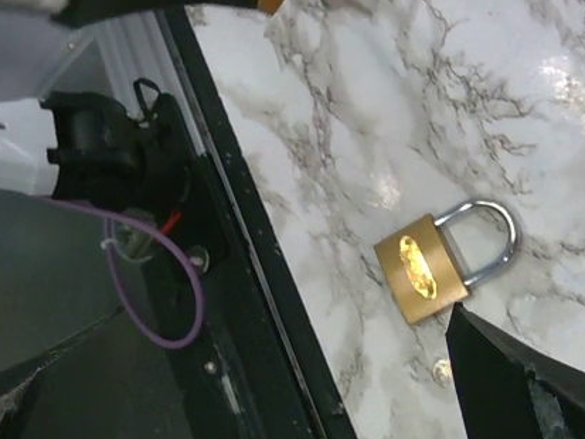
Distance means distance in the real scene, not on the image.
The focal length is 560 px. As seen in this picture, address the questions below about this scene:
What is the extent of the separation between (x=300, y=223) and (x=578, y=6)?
0.855ft

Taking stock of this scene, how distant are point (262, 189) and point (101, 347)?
0.391 m

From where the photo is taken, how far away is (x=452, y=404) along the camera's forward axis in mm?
383

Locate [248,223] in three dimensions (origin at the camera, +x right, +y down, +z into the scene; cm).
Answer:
(-4.1, 0.4, 52.3)

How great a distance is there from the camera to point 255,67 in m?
0.538

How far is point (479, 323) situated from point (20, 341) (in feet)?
2.293

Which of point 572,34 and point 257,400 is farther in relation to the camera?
point 257,400

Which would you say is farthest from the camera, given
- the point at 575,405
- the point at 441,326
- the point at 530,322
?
the point at 441,326

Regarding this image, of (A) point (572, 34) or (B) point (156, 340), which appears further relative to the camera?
(B) point (156, 340)

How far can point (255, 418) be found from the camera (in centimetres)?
47.5

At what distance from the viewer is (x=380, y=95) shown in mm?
455

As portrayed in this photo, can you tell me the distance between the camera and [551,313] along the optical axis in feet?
1.165

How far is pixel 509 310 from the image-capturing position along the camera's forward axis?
14.59 inches

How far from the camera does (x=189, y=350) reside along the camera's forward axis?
527 millimetres

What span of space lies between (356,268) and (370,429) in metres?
0.125

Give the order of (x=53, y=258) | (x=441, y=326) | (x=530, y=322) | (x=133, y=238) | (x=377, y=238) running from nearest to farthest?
(x=530, y=322)
(x=441, y=326)
(x=377, y=238)
(x=133, y=238)
(x=53, y=258)

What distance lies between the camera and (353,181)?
0.457m

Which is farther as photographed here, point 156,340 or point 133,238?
point 133,238

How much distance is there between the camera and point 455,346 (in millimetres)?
138

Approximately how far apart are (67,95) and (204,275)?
0.646 ft

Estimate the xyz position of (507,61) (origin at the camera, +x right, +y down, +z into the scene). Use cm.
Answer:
(15.5, -11.3, 39.9)

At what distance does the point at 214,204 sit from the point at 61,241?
0.246 metres

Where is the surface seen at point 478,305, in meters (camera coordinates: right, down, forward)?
(0.130, 0.060, 0.383)
